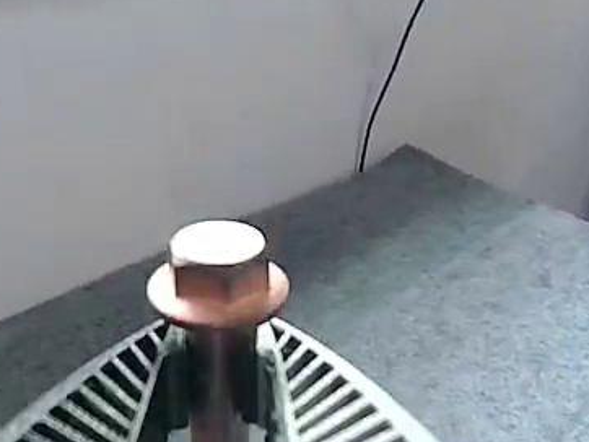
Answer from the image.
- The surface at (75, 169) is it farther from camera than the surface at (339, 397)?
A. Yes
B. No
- A. Yes
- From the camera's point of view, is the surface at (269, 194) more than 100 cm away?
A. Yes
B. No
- B. No
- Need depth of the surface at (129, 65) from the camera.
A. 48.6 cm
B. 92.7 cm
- A. 48.6 cm
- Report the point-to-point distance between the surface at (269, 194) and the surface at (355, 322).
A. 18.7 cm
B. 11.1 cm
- A. 18.7 cm
